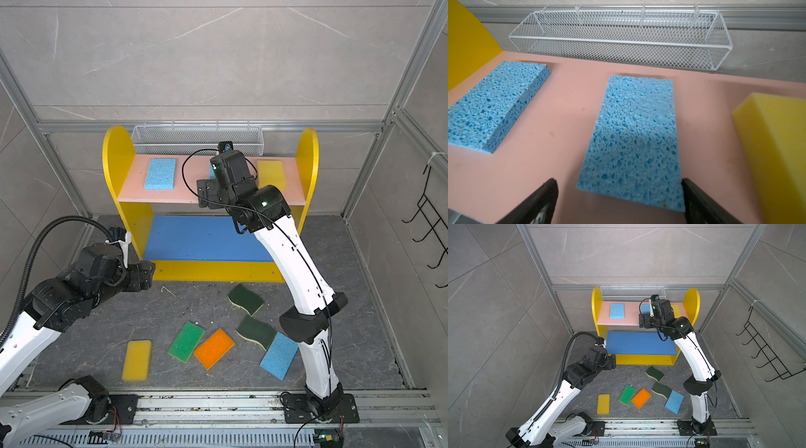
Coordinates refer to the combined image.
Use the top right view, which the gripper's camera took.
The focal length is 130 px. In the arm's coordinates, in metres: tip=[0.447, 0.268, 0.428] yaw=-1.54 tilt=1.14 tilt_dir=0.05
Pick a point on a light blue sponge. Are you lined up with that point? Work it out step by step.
Light blue sponge: at (634, 139)
Where the gripper would land if it went straight down: (617, 183)
Gap right in the image ≈ 0.014 m
Gap up in the image ≈ 0.029 m
Image right, in the arm's axes = (cos(yaw), sin(yaw)) = (cos(-1.54), sin(-1.54)) = (0.031, -1.000)
Image up, in the arm's axes = (-sin(yaw), cos(yaw)) = (1.000, 0.031)
Move = gap right × image right + gap up × image up = 0.014 × (0.031, -1.000) + 0.029 × (1.000, 0.031) = (0.029, -0.013) m
New position = tip + move = (0.447, 0.268) + (0.029, -0.013) = (0.476, 0.255) m
Length of the move = √(0.029² + (-0.013)²) = 0.032 m
Lined up (within 0.02 m)? 0.032 ≥ 0.02, so no
